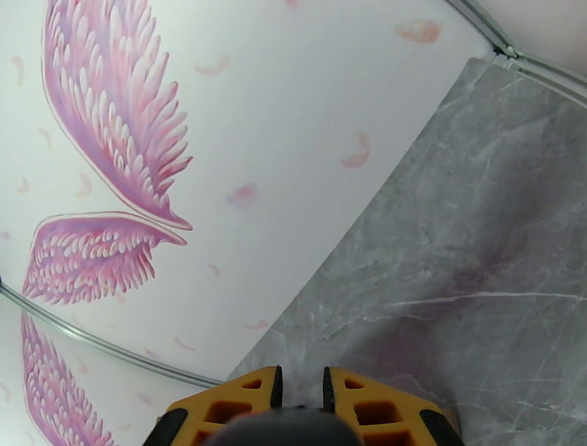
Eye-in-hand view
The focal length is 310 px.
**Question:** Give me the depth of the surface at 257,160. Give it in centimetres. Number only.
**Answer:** 49.3

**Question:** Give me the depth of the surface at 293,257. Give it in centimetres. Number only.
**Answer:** 61.3

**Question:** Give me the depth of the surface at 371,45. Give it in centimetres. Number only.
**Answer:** 38.7

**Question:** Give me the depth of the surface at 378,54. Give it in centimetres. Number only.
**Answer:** 39.5

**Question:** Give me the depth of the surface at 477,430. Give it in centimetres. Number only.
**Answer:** 18.9

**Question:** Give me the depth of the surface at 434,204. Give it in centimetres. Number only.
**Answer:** 38.3

